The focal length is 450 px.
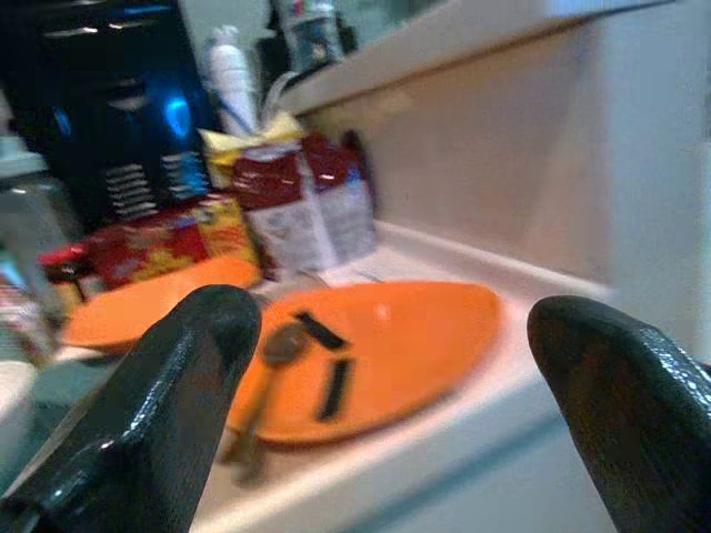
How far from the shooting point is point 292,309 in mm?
442

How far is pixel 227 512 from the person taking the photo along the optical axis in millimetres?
243

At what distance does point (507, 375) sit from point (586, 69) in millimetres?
190

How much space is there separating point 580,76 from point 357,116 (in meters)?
0.343

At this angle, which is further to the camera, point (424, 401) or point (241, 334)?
point (424, 401)

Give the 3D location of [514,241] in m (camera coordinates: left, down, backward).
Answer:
(-0.124, -0.020, -0.366)

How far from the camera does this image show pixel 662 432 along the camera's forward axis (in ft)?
0.206

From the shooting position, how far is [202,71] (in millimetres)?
715

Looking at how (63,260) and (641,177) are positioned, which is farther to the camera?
(63,260)

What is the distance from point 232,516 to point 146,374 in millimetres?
215

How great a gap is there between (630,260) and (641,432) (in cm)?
26.6

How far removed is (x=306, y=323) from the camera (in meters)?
0.415

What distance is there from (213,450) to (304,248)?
494 millimetres

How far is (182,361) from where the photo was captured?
6.8cm

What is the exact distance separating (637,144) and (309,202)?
1.219 feet

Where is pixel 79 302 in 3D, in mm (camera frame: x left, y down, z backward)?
(347, 45, -553)

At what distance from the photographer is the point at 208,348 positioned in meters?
0.076

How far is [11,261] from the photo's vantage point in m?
0.578

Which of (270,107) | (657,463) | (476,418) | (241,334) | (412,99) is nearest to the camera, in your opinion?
(657,463)

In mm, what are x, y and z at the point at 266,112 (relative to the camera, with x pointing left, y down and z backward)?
(159, -257, -756)

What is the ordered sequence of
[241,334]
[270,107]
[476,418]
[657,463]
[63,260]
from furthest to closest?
[270,107]
[63,260]
[476,418]
[241,334]
[657,463]

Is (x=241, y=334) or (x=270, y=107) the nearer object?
(x=241, y=334)

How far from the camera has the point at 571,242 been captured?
30.9cm
